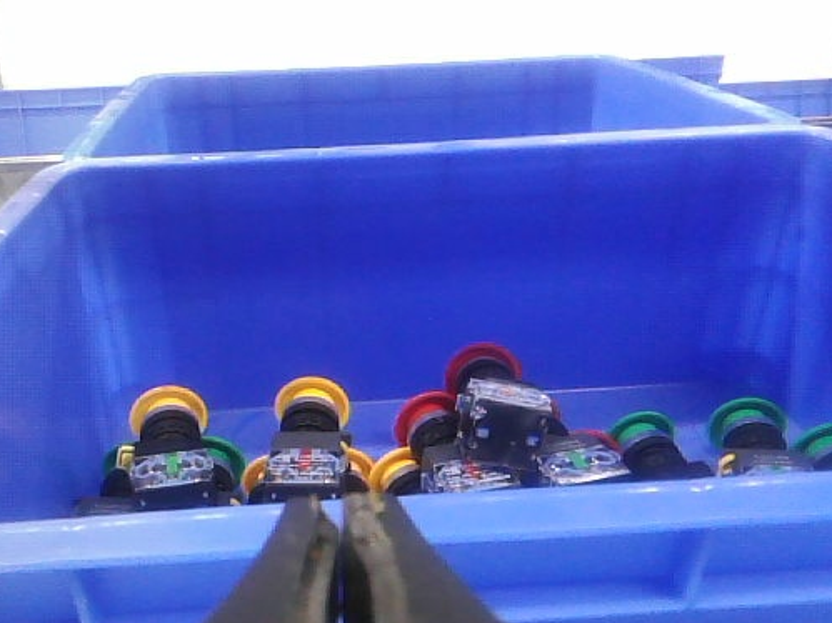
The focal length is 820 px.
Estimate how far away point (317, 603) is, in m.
0.092
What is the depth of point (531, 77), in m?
0.742
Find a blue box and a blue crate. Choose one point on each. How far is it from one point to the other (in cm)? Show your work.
Blue box: at (677, 274), depth ≈ 48.4 cm
Blue crate: at (537, 95), depth ≈ 75.0 cm
Gap in the image plane ≈ 19.2 cm
Depth gap = 75.0 − 48.4 = 26.6 cm
Straight-line distance = √(gap in the image plane² + depth gap²) = √(19.2² + 26.6²) = 32.8 cm
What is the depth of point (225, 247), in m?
0.458
